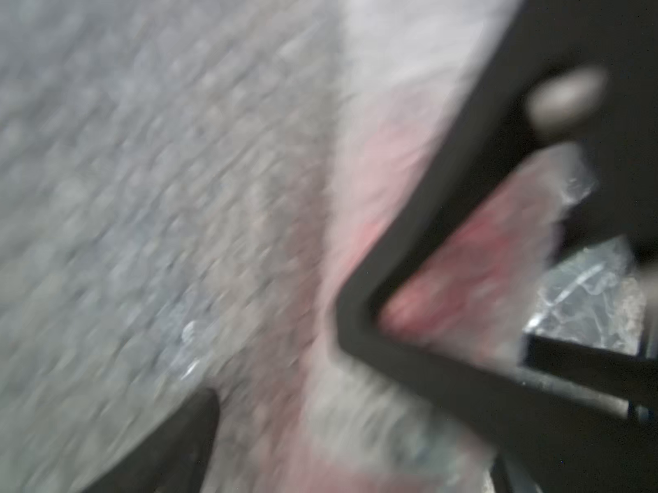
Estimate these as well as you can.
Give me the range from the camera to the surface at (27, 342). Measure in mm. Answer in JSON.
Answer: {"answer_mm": 94}
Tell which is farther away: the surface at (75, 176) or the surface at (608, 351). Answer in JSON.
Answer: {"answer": "surface at (75, 176)"}
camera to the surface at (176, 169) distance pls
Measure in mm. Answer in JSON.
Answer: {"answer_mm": 103}
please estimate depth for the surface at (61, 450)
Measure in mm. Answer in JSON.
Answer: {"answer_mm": 96}
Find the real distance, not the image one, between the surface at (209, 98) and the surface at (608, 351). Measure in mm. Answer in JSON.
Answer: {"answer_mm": 148}
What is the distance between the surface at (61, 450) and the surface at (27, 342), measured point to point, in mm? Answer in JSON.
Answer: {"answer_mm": 35}
